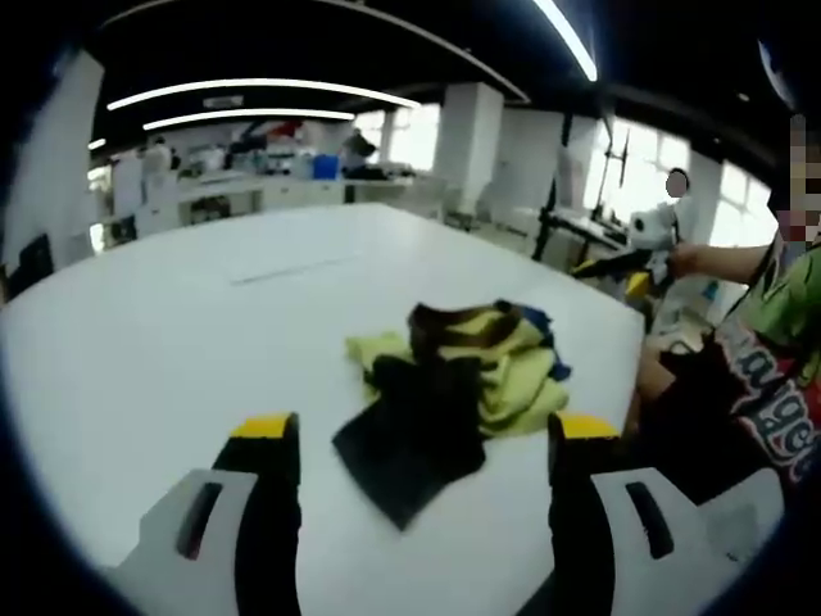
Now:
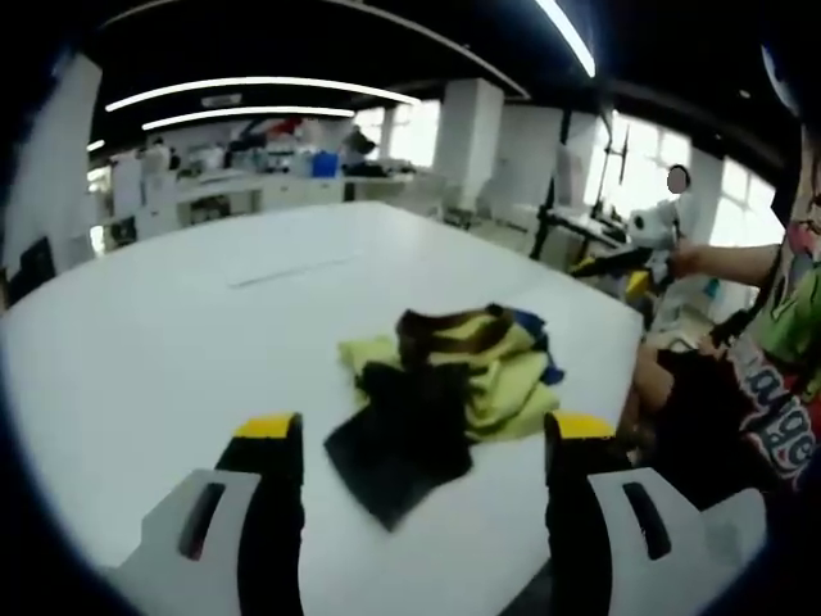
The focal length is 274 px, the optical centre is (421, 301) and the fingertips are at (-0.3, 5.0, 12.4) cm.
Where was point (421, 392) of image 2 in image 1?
[433, 385]
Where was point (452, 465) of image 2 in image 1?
[465, 460]
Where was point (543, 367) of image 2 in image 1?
[550, 363]
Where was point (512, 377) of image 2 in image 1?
[522, 372]
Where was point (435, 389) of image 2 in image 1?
[447, 382]
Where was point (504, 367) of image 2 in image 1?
[514, 362]
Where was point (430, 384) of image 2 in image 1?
[442, 377]
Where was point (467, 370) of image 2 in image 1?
[478, 364]
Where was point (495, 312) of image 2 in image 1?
[503, 308]
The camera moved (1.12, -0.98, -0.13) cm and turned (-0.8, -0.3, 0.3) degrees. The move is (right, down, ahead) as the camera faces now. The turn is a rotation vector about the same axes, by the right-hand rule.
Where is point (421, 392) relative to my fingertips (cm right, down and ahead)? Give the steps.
In image 1: (433, 385)
Lens distortion: small
Without the rotation = (433, 385) rotated by (0.8, 0.3, -0.3) degrees = (435, 381)
Parallax in x = 435 - 421 = 14 px
Pixels from centre = 435 - 421 = 14 px
Depth = (focal length * move right - pixels from centre * move ahead) / parallax = (274 * 1.12 - 14 * (-0.13)) / 14 = (306.88 - (-1.82)) / 14 = 308.7 / 14 = 22.1 cm
Right of the camera: about 0.0 cm
Down from the camera: about 7.6 cm
Offset = (right, down, depth) - fingertips = (0.0, 7.6, 22.1) - (-0.3, 5.0, 12.4) = (0.3, 2.6, 9.7) cm
Would closing now pinch that exact spot? no
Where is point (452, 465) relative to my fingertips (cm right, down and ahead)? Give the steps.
In image 1: (465, 460)
Lens distortion: too large to triangulate
Depth: about 19.9 cm
Right of the camera: about 2.5 cm
Down from the camera: about 13.8 cm
Offset = (right, down, depth) - fingertips = (2.5, 13.8, 19.9) - (-0.3, 5.0, 12.4) = (2.8, 8.8, 7.5) cm
Would closing now pinch that exact spot? no
